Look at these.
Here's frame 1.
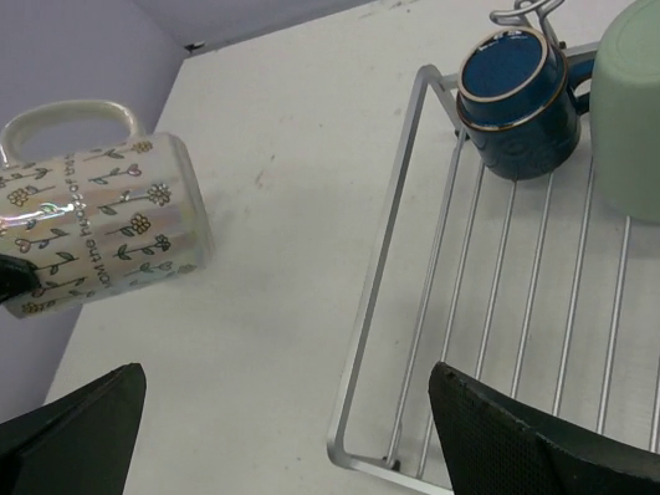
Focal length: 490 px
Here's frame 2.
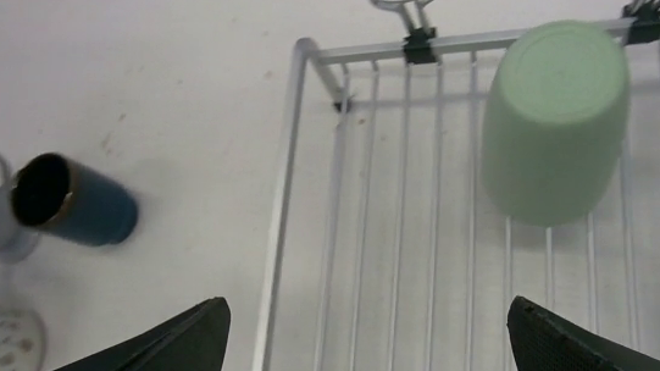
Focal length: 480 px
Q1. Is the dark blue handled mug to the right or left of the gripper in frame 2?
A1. left

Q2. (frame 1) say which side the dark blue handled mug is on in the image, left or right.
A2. right

